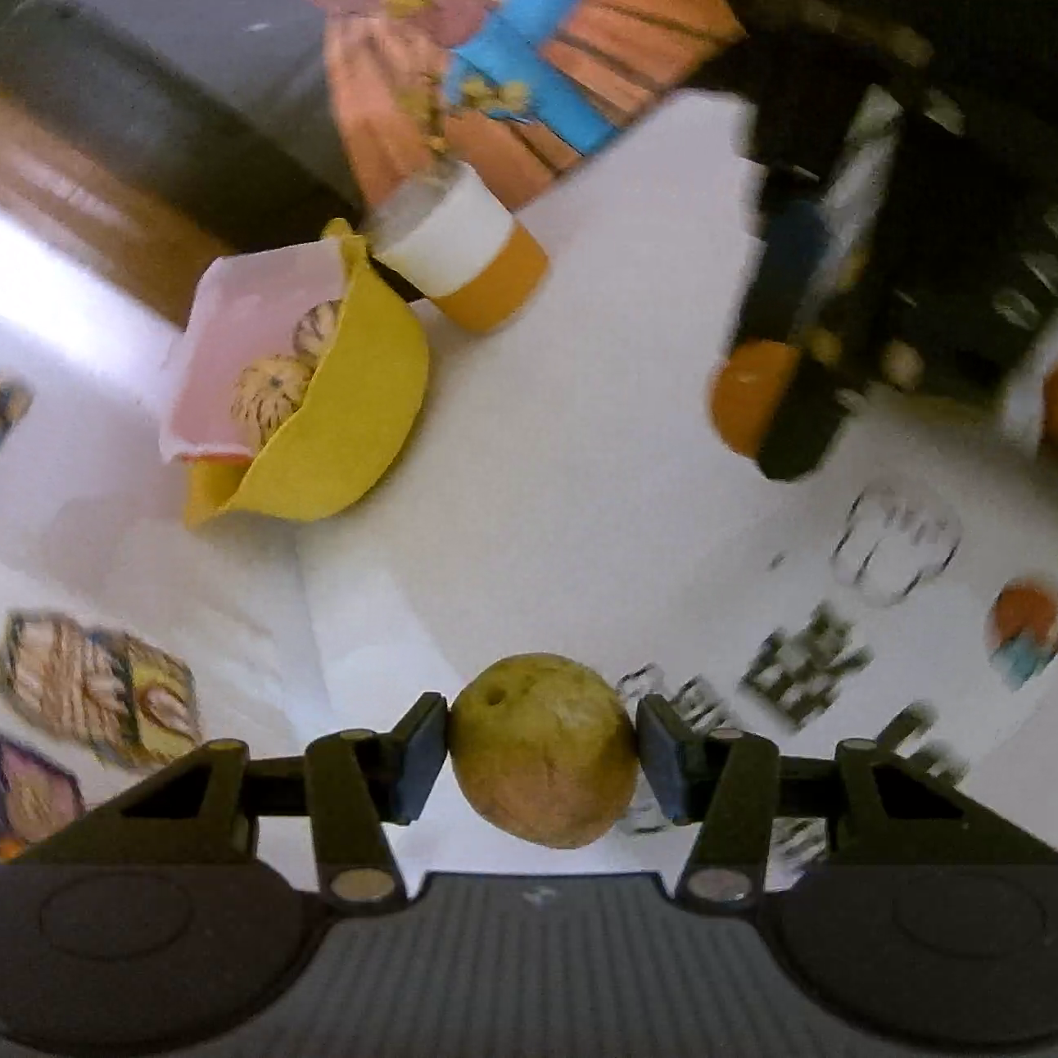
### Test: the brownish-green round fruit at [543, 752] width greater than 3 in? Answer yes or no.
no

### Work out how far the brownish-green round fruit at [543, 752] is from the camera's viewpoint. Use inches. Roughly is fine. Answer in a sentence.
Looking through the camera, the brownish-green round fruit at [543, 752] is about 5 in away.

### Distance between the brownish-green round fruit at [543, 752] and the bowl at [349, 404] please
Use inches. Roughly is fine. Answer in a sentence.
The bowl at [349, 404] lies at a distance from the brownish-green round fruit at [543, 752] of about 10 in.

